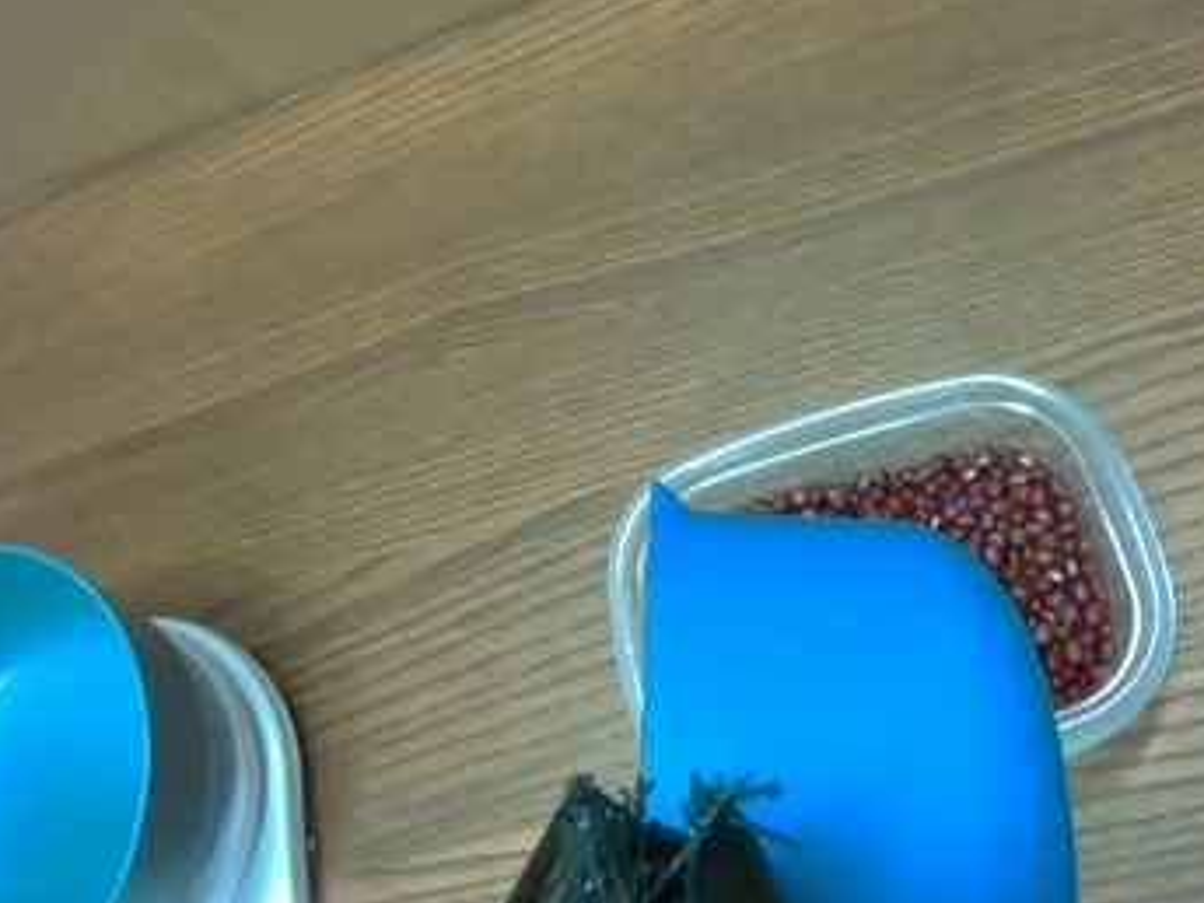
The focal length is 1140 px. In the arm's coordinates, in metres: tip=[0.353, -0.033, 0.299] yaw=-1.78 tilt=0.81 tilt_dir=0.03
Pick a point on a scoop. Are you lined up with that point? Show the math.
Scoop: pixel (848, 761)
Where the gripper would land, going straight down: (908, 856)
Offset right in the picture ≈ 0.015 m (measured parallel to the ground, though from here the point appears left of the landing spot)
Offset up in the picture ≈ 0.007 m
Picture right, in the arm's axes = (cos(yaw), sin(yaw)) = (cos(-1.78), sin(-1.78)) = (-0.208, -0.978)
Picture up, in the arm's axes = (-sin(yaw), cos(yaw)) = (0.978, -0.208)
Move = offset right × picture right + offset up × picture up = 0.015 × (-0.208, -0.978) + 0.007 × (0.978, -0.208) = (0.004, -0.016) m
Goal = tip + move = (0.353, -0.033) + (0.004, -0.016) = (0.357, -0.049) m
Length of the move = √(0.004² + (-0.016)²) = 0.016 m
Lined up (within 0.02 m)? 0.016 < 0.02, so yes
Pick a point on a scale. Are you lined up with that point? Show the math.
Scale: pixel (253, 831)
Where the gripper would land, going straight down: (908, 856)
Offset right in the picture ≈ -0.229 m
Offset up in the picture ≈ 0.007 m
Picture right, in the arm's axes = (cos(yaw), sin(yaw)) = (cos(-1.78), sin(-1.78)) = (-0.208, -0.978)
Picture up, in the arm's axes = (-sin(yaw), cos(yaw)) = (0.978, -0.208)
Move = offset right × picture right + offset up × picture up = -0.229 × (-0.208, -0.978) + 0.007 × (0.978, -0.208) = (0.054, 0.223) m
Goal = tip + move = (0.353, -0.033) + (0.054, 0.223) = (0.407, 0.190) m
Length of the move = √(0.054² + 0.223²) = 0.229 m
Lined up (within 0.02 m)? 0.229 ≥ 0.02, so no
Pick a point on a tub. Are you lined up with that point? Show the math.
Tub: pixel (1149, 603)
Where the gripper would land, going straight down: (908, 856)
Offset right in the picture ≈ 0.075 m
Offset up in the picture ≈ 0.067 m
Picture right, in the arm's axes = (cos(yaw), sin(yaw)) = (cos(-1.78), sin(-1.78)) = (-0.208, -0.978)
Picture up, in the arm's axes = (-sin(yaw), cos(yaw)) = (0.978, -0.208)
Move = offset right × picture right + offset up × picture up = 0.075 × (-0.208, -0.978) + 0.067 × (0.978, -0.208) = (0.050, -0.087) m
Goal = tip + move = (0.353, -0.033) + (0.050, -0.087) = (0.403, -0.120) m
Length of the move = √(0.050² + (-0.087)²) = 0.100 m
Lined up (within 0.02 m)? 0.100 ≥ 0.02, so no
